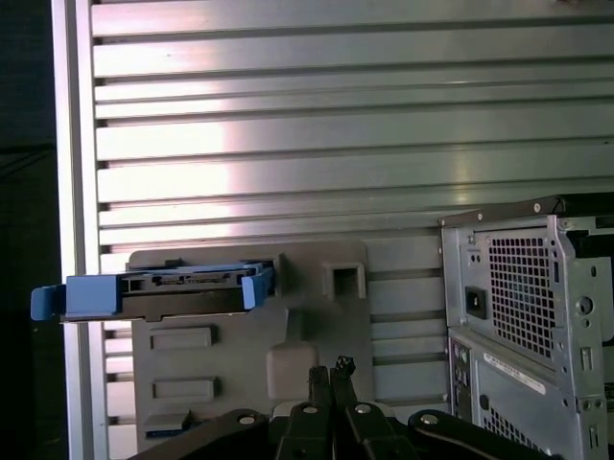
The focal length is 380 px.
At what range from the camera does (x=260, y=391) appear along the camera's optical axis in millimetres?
345

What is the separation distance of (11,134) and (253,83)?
119.9cm

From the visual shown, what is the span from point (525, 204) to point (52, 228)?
129.9 cm

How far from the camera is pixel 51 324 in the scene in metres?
1.137

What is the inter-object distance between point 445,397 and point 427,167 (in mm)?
218

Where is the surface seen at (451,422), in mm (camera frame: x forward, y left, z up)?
(105, -40, -52)

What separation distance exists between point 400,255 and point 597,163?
215 millimetres

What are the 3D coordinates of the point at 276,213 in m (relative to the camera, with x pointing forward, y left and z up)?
(0.358, 0.029, 0.020)

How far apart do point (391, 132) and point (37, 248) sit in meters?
1.204

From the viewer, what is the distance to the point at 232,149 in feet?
1.174

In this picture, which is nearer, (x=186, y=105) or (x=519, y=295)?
(x=519, y=295)

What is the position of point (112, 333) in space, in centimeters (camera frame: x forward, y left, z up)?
(35.2, 18.2, -9.3)

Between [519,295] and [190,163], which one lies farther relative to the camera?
[190,163]

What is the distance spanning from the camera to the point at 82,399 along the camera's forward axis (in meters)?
0.348

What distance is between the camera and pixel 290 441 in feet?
0.292

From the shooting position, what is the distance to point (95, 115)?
356mm

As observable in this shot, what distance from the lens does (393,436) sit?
0.093m

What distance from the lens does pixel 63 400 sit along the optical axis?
112.8cm

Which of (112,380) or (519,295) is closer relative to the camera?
(519,295)

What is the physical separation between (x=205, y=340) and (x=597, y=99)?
0.439 m

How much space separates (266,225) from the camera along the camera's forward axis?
358 mm
